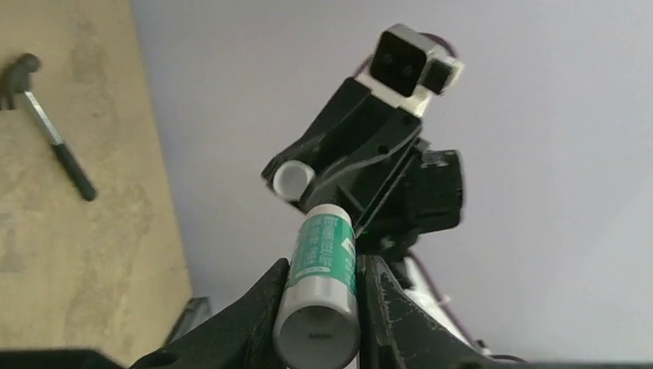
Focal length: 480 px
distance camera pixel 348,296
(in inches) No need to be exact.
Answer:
Somewhere near 4 inches.
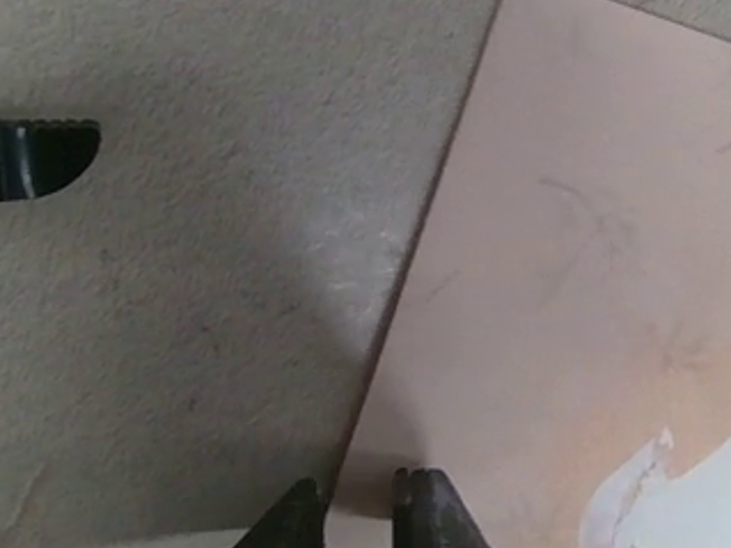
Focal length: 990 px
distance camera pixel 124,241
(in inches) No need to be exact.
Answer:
Somewhere near 5 inches.
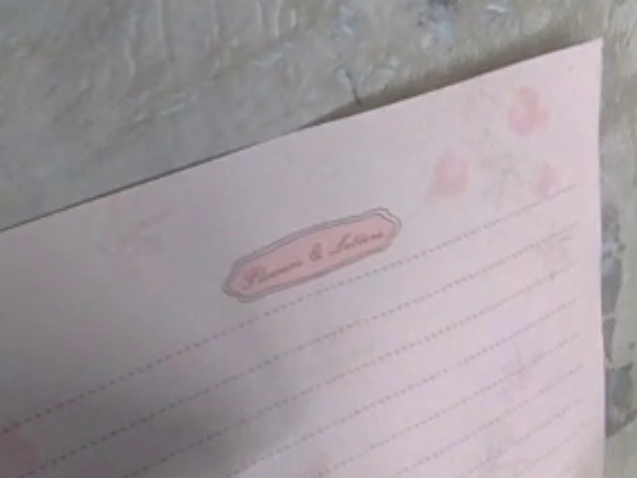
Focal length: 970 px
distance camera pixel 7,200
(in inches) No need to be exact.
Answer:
Somewhere near 5 inches.
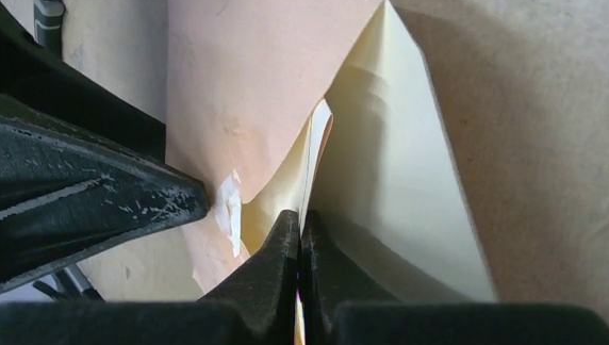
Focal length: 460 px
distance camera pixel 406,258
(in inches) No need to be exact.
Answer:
Somewhere near 5 inches.
